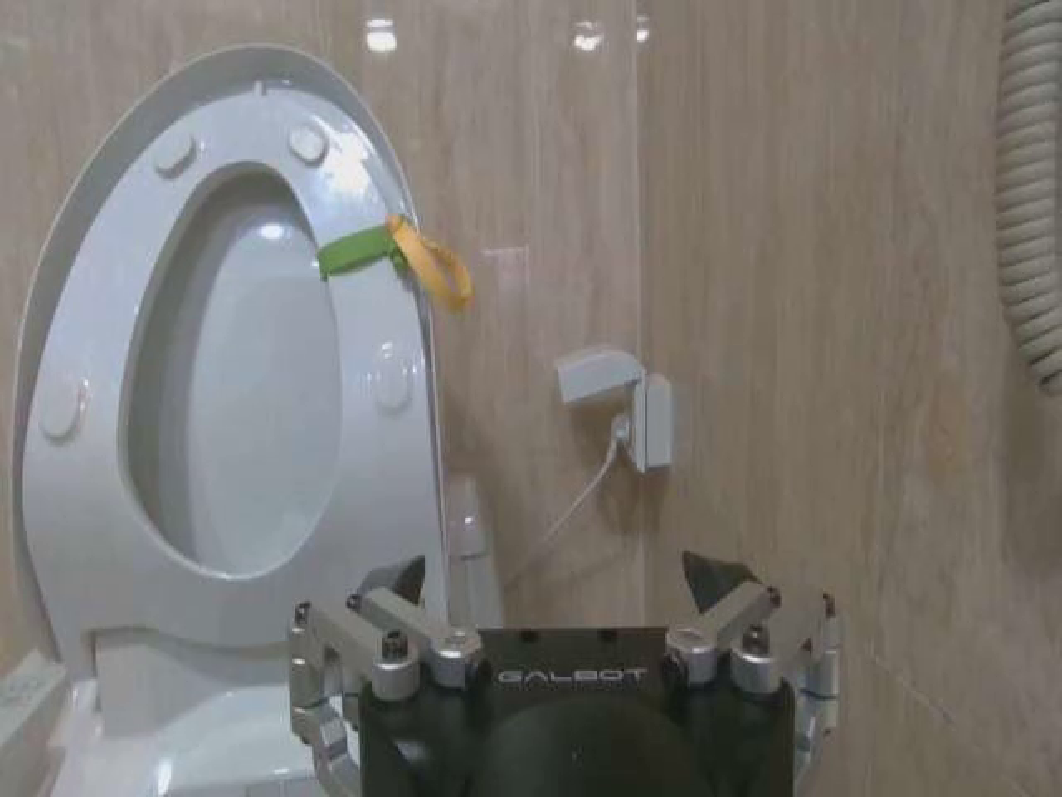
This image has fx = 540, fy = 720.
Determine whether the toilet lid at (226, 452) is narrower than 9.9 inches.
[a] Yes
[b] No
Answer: [b]
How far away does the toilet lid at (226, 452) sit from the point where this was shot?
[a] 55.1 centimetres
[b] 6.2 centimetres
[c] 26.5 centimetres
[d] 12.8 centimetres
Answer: [a]
